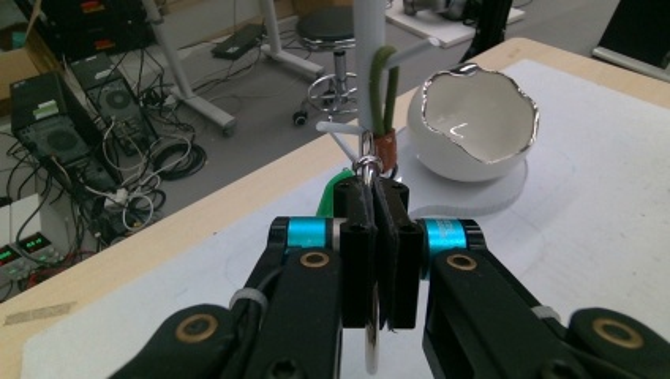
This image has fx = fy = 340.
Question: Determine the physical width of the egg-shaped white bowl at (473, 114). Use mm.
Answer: 135 mm

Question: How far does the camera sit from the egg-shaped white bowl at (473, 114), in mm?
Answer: 412 mm

